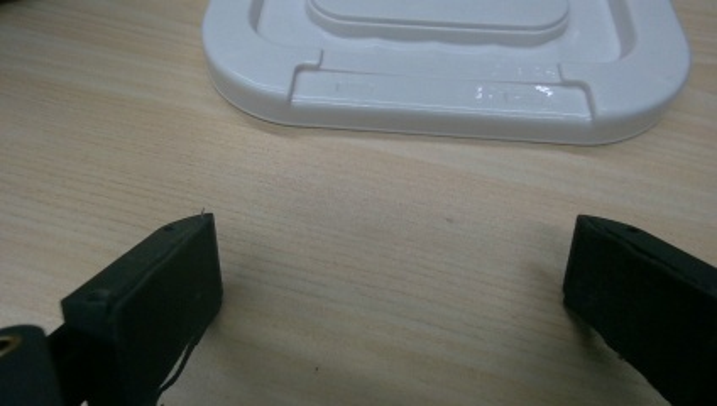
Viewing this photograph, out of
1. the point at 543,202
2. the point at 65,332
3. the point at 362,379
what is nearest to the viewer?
the point at 65,332

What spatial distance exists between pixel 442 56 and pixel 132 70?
11.4 centimetres

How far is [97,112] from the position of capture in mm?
127

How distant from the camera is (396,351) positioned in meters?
0.091

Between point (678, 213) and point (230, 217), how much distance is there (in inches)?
5.25

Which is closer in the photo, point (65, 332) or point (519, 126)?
point (65, 332)

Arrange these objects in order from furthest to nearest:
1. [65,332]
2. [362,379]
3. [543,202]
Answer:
[543,202]
[362,379]
[65,332]

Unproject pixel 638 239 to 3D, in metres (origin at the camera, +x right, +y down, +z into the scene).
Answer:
(0.055, 0.007, 0.072)

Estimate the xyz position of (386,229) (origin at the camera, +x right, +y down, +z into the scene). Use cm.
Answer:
(0.9, 0.7, 10.6)

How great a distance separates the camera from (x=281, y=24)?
136mm

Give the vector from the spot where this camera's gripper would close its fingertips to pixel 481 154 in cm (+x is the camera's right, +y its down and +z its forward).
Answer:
(3.1, -2.4, 0.6)

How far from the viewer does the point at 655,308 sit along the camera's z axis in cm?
6.6

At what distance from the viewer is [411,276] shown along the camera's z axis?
0.100 metres

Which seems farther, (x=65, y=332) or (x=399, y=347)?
(x=399, y=347)

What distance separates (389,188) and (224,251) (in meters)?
0.052

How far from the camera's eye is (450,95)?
115 millimetres

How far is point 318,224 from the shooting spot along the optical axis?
4.22 inches

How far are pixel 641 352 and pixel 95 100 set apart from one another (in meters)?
0.172

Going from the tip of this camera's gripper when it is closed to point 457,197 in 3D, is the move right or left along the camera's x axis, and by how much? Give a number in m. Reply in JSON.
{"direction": "right", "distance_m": 0.021}

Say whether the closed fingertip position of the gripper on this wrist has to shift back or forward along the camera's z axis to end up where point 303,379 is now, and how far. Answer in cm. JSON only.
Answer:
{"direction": "back", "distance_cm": 2.4}

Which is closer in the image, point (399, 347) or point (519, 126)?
point (399, 347)

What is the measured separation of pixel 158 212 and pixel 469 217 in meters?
0.092

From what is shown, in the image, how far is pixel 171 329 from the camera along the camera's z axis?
65 millimetres

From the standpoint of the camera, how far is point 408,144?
12.0cm

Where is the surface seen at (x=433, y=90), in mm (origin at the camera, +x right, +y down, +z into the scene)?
(24, -36, 116)

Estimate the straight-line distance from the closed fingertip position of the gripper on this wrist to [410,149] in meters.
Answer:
0.028
